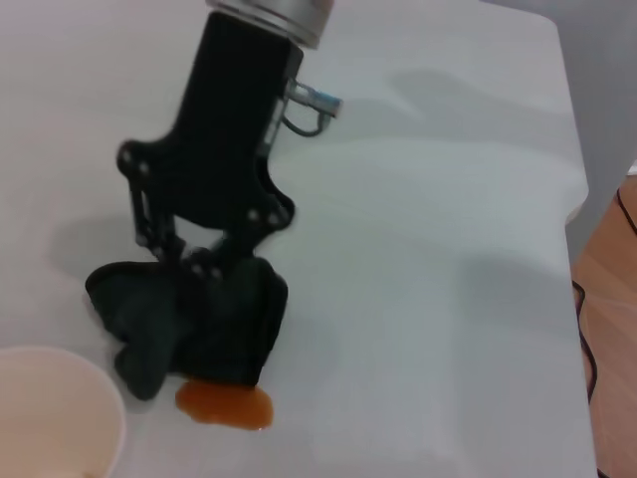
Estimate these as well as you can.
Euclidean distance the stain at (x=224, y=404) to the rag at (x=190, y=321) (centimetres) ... 4.7
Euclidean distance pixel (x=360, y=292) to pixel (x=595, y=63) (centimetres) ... 60.8
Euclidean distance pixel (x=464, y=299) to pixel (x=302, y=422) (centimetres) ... 14.3
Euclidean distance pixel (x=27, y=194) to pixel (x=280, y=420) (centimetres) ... 23.1
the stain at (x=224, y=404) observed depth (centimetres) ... 31.1
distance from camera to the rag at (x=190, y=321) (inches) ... 12.0
